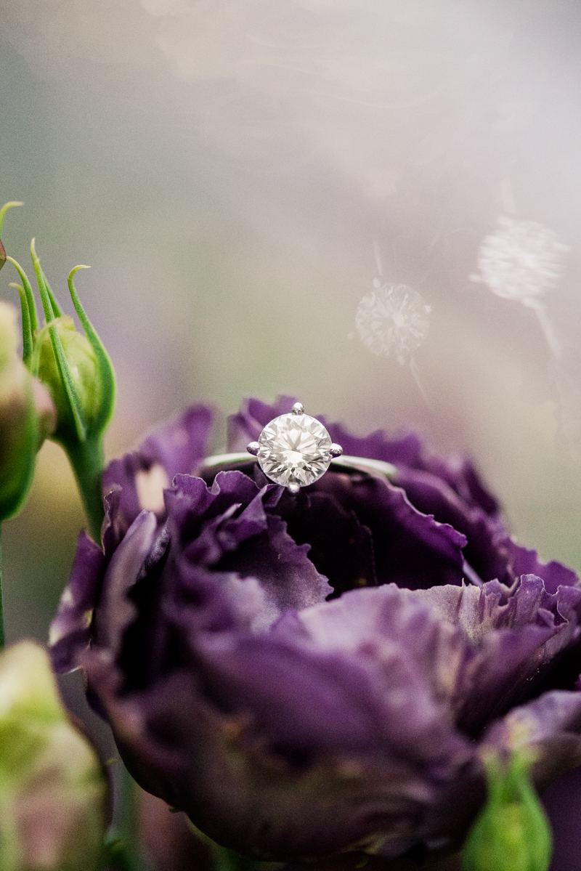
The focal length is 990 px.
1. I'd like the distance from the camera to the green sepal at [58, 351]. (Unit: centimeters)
Depth: 8.9 cm.
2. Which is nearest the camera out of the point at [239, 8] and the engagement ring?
It's the engagement ring.
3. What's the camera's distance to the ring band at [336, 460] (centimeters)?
Depth: 10.3 cm.
